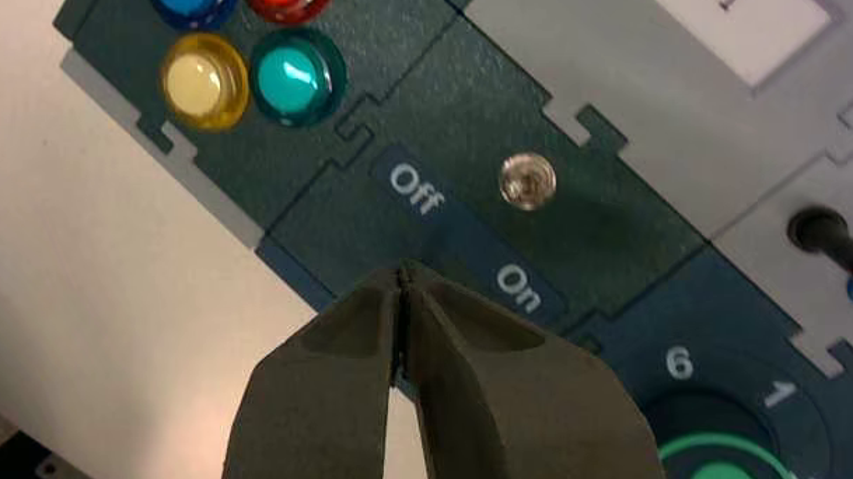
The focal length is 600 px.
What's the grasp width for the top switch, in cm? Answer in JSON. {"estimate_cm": 1.7}
